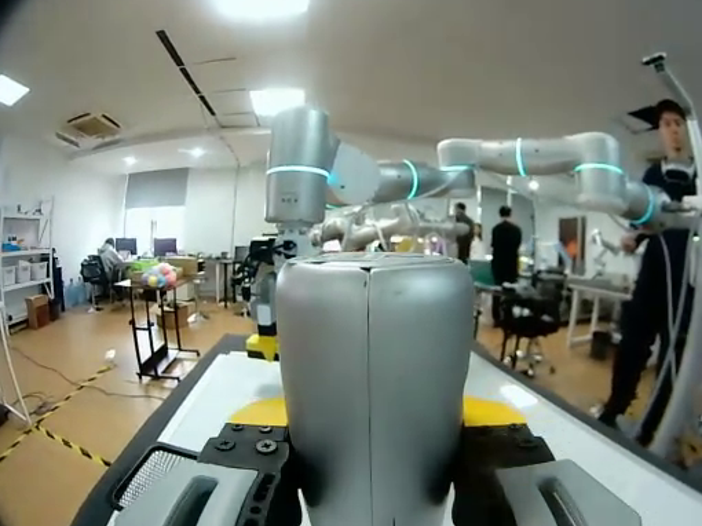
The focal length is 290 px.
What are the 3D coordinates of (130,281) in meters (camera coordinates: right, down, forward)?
(-1.641, 0.116, 1.696)

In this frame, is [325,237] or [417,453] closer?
[417,453]

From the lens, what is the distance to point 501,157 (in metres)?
0.62

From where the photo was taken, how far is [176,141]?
11.254ft

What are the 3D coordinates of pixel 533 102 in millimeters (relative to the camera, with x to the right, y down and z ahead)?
(1859, -1734, 2287)

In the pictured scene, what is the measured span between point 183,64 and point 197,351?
8.705 ft

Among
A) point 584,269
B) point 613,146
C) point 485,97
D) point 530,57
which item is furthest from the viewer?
point 584,269

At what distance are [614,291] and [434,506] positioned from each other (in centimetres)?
336.3

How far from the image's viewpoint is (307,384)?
0.07 m

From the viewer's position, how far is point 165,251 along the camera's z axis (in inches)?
179.66

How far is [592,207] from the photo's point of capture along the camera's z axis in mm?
485

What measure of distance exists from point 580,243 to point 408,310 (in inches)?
220.21

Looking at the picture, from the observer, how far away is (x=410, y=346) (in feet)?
0.20

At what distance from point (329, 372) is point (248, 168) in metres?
5.24

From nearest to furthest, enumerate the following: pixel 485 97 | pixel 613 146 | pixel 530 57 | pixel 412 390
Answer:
1. pixel 412 390
2. pixel 613 146
3. pixel 530 57
4. pixel 485 97

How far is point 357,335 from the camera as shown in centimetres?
6.0

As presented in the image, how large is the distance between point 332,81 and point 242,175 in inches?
109.34

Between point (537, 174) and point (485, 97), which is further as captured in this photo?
point (485, 97)

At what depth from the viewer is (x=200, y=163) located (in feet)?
14.79

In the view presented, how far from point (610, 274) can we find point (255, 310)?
3880mm

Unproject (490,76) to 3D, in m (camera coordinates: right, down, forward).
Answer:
(1.226, -1.748, 2.055)

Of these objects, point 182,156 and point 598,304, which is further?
point 182,156

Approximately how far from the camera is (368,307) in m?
0.06
